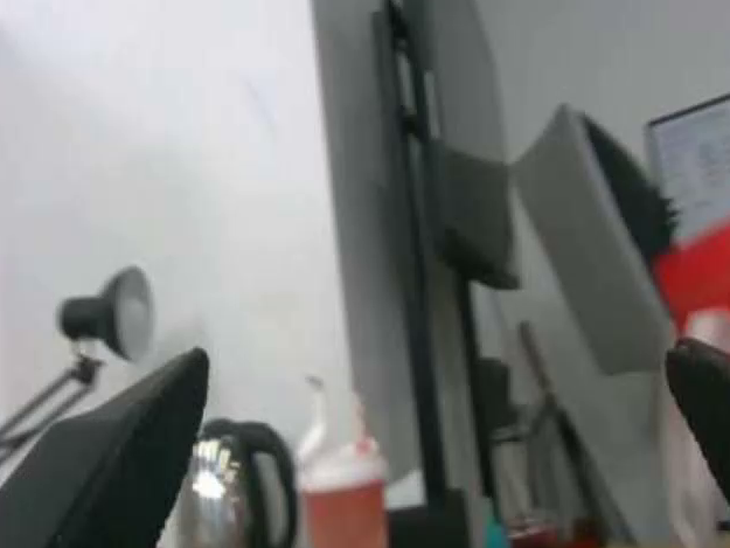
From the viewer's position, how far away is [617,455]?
3048 mm

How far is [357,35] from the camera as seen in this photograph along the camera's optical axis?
126.0 centimetres

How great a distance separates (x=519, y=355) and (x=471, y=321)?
4.907 ft

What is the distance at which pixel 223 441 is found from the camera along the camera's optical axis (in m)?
0.94

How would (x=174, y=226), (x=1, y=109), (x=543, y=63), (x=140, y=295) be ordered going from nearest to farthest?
(x=140, y=295) < (x=174, y=226) < (x=1, y=109) < (x=543, y=63)

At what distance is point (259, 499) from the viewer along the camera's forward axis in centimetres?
94.7

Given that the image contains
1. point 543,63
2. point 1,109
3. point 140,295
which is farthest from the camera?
point 543,63

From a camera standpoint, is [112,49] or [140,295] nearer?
[140,295]

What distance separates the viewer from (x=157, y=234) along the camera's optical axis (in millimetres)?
1156

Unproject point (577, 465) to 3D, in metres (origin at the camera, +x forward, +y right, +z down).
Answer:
(2.975, 1.155, 0.781)

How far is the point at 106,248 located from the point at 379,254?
56.8 cm

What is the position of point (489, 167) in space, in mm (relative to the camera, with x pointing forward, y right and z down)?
(1389, 310, -195)

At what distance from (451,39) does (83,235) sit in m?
0.82

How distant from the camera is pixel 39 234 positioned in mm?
1275

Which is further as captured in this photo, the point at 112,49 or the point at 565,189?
the point at 565,189

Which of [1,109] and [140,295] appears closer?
[140,295]

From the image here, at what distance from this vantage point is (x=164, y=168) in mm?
1161

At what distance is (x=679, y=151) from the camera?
2448 mm

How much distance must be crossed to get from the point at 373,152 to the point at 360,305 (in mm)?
294

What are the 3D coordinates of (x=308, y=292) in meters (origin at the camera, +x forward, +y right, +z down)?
(1.026, -0.099, 0.027)

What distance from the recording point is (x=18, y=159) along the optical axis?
51.65 inches

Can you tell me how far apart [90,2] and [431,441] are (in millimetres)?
1006

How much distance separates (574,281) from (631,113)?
1.17 m
